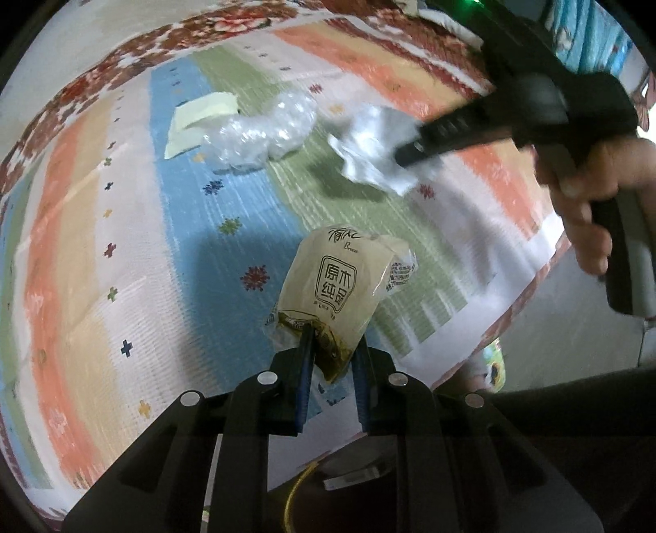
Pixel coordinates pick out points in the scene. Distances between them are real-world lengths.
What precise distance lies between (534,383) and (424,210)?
3.505ft

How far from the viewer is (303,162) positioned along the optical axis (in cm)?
25.1

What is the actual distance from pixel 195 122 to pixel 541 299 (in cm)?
132.6

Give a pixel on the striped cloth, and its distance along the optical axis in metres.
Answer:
(122, 267), 0.191 metres

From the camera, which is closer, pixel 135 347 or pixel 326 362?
pixel 326 362

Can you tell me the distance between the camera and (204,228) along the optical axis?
21.2cm

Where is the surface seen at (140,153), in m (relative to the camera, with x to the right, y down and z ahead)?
(-0.268, -0.166, 0.249)

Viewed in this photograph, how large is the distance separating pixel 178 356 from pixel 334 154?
252mm

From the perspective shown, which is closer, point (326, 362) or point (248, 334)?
point (326, 362)

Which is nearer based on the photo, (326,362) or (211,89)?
(326,362)

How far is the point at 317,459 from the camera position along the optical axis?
0.159 meters

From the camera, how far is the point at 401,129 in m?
0.174

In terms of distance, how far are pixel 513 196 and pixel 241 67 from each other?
0.518 m

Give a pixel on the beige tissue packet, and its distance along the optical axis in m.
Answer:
(338,282), 0.114 m

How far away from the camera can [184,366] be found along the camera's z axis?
0.163 meters

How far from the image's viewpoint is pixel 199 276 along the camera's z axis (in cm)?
19.3

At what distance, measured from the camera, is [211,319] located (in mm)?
180

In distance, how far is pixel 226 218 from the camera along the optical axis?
0.218 metres

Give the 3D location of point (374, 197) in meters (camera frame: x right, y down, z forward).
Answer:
(0.042, -0.072, 0.237)
